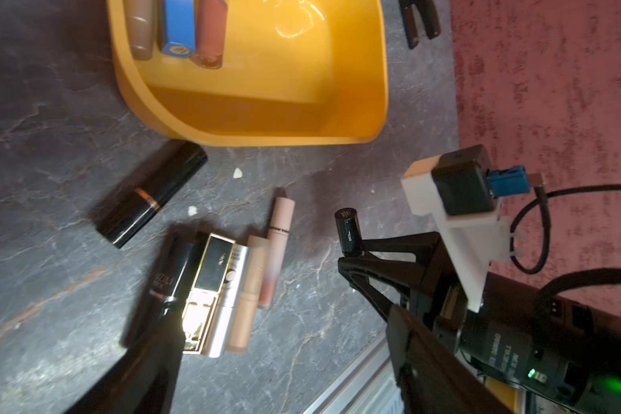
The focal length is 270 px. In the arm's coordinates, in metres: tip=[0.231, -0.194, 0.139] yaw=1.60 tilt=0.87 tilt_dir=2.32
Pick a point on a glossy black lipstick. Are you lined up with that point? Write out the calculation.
Glossy black lipstick: at (347, 233)
Where the gripper would land if it went straight down: (172, 262)
Offset right in the picture: about 0.138 m
Offset up in the picture: about 0.009 m
Picture right, in the arm's axes = (cos(yaw), sin(yaw)) = (cos(1.60), sin(1.60)) = (-0.029, 1.000)
Picture up, in the arm's axes = (-sin(yaw), cos(yaw)) = (-1.000, -0.029)
Move = offset right * picture right + offset up * picture up = 0.138 * (-0.029, 1.000) + 0.009 * (-1.000, -0.029) = (-0.013, 0.138) m
Goal = tip + move = (0.231, -0.194) + (-0.013, 0.138) = (0.218, -0.056) m
Length of the move = sqrt((-0.013)^2 + 0.138^2) = 0.139 m
Lined up (within 0.02 m)? 0.139 >= 0.02, so no
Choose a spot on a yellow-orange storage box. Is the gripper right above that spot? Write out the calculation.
Yellow-orange storage box: at (361, 59)
Where the gripper would land if it went straight down: (172, 262)
Offset right in the picture: about 0.186 m
Offset up in the picture: about 0.177 m
Picture right, in the arm's axes = (cos(yaw), sin(yaw)) = (cos(1.60), sin(1.60)) = (-0.029, 1.000)
Picture up, in the arm's axes = (-sin(yaw), cos(yaw)) = (-1.000, -0.029)
Move = offset right * picture right + offset up * picture up = 0.186 * (-0.029, 1.000) + 0.177 * (-1.000, -0.029) = (-0.182, 0.181) m
Goal = tip + move = (0.231, -0.194) + (-0.182, 0.181) = (0.049, -0.013) m
Length of the move = sqrt((-0.182)^2 + 0.181^2) = 0.257 m
Lined up (within 0.02 m)? 0.257 >= 0.02, so no
